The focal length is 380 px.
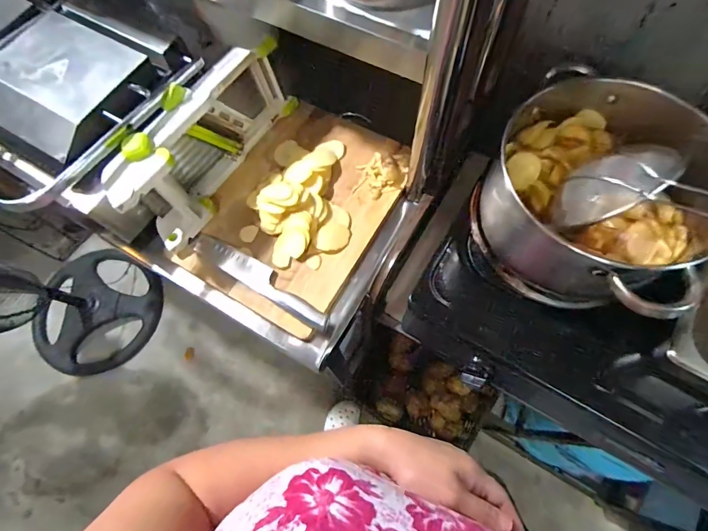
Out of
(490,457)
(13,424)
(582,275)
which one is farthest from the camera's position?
(13,424)

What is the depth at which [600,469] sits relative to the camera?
0.96 meters

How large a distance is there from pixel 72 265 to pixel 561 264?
1739 mm

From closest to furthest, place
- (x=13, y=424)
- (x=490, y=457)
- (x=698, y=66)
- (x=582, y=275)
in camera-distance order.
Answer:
(x=582, y=275), (x=698, y=66), (x=490, y=457), (x=13, y=424)

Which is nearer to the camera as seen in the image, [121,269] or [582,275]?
[582,275]

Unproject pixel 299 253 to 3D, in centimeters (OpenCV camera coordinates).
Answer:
(-9.0, -2.0, 62.3)

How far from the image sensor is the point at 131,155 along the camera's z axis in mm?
547

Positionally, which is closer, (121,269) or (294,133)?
(294,133)

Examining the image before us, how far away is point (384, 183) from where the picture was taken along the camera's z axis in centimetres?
66.5

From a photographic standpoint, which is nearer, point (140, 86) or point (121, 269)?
point (140, 86)

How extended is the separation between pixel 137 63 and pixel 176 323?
1.07 meters

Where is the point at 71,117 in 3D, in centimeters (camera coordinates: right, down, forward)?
(-39.3, -20.5, 52.3)

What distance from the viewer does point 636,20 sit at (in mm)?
543

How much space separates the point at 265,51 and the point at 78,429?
4.722 ft

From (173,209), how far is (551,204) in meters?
0.57

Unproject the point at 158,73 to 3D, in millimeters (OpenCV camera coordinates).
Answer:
(-304, -297, 584)

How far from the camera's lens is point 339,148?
69.7 cm

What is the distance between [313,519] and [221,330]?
1.21 m

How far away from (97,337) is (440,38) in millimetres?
1510

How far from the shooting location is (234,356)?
133.3cm

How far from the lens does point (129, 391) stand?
4.416ft

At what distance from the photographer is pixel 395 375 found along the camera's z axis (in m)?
0.88

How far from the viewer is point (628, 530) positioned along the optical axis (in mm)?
1099
